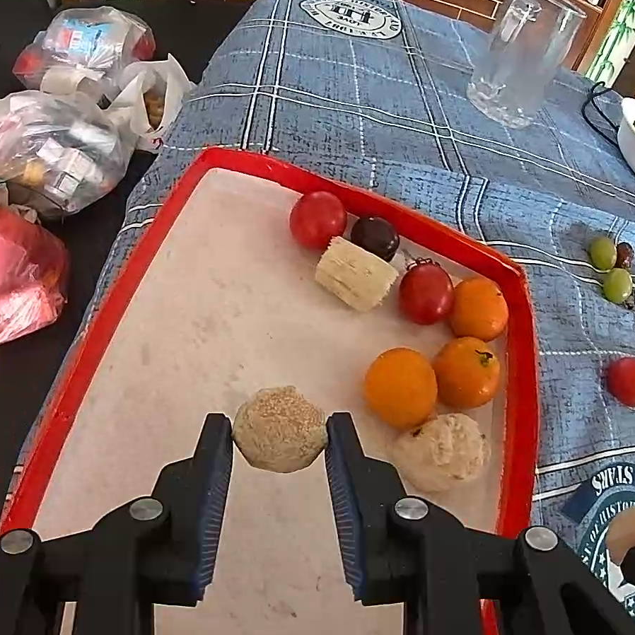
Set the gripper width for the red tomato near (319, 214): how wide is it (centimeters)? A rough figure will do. 3 cm
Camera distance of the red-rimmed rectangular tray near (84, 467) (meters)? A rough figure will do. 0.16 m
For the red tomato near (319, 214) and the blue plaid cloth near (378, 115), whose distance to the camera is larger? the blue plaid cloth
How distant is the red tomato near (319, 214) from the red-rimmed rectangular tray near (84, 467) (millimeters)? 163 mm
